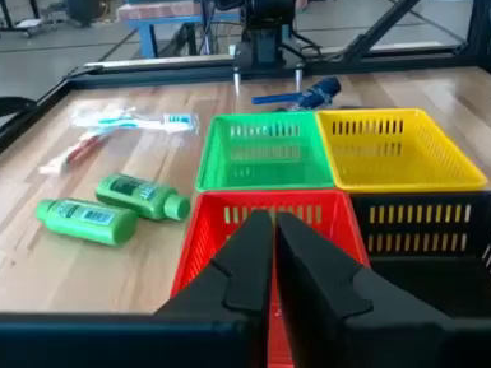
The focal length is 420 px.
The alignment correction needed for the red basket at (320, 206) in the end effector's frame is 5.5 centimetres to the right and 8.1 centimetres down.
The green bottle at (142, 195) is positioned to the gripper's left.
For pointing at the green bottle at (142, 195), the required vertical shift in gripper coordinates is down.
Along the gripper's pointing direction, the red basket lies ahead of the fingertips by 18.6 centimetres.
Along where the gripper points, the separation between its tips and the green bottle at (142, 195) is 26.1 centimetres.
